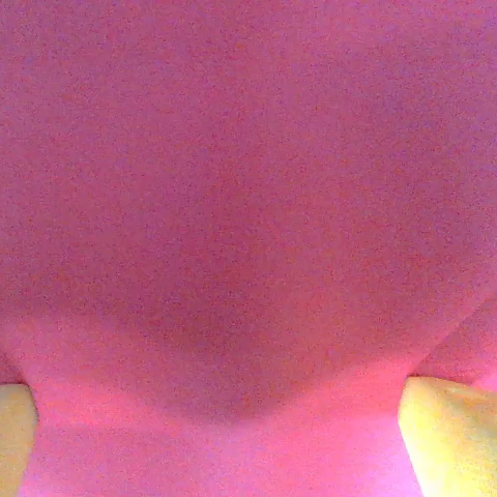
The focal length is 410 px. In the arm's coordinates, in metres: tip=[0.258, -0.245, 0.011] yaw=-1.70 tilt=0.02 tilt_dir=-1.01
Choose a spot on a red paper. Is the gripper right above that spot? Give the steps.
Red paper: pixel (203, 207)
Going straight down, the gripper lands at: (213, 402)
Offset right in the picture ≈ -0.001 m
Offset up in the picture ≈ 0.048 m
Picture right, in the arm's axes = (cos(yaw), sin(yaw)) = (cos(-1.70), sin(-1.70)) = (-0.129, -0.992)
Picture up, in the arm's axes = (-sin(yaw), cos(yaw)) = (0.992, -0.129)
Move = offset right × picture right + offset up × picture up = -0.001 × (-0.129, -0.992) + 0.048 × (0.992, -0.129) = (0.048, -0.005) m
Target = tip + move = (0.258, -0.245) + (0.048, -0.005) = (0.306, -0.250) m
Length of the move = √(0.048² + (-0.005)²) = 0.048 m
Lined up (within 0.02 m)? 0.048 ≥ 0.02, so no
